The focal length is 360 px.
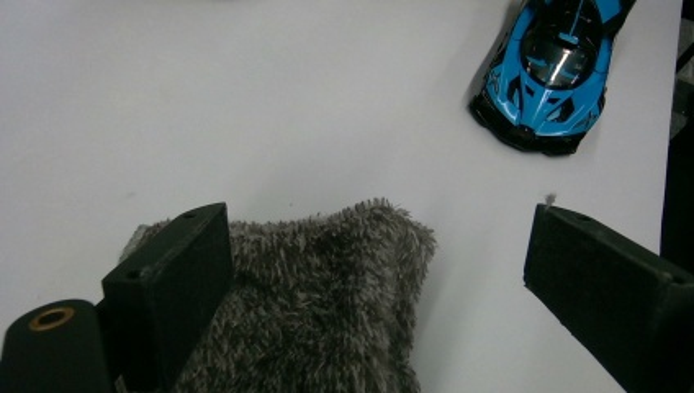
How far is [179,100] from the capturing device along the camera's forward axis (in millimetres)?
210

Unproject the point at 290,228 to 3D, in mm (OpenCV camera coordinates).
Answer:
(-22, 12, 136)

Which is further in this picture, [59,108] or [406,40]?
[406,40]

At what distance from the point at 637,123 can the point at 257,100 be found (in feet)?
0.796

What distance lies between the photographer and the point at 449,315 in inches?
6.44

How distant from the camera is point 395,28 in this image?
254mm

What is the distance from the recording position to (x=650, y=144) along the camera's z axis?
8.69 inches

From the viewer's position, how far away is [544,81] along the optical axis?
205mm

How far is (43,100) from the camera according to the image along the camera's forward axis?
204 millimetres

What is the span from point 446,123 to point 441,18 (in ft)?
0.325

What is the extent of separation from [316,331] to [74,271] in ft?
0.404

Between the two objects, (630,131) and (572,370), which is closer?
(572,370)

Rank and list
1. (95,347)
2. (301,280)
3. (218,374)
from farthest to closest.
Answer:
1. (301,280)
2. (218,374)
3. (95,347)

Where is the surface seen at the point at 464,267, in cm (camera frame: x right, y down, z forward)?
(5.8, 3.5, 17.5)

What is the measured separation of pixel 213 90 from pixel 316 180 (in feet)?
0.293

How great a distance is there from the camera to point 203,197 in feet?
0.599

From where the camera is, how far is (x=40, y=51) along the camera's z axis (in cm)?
22.1

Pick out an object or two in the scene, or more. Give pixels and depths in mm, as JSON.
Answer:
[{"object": "cloth", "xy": [328, 302], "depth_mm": 126}]
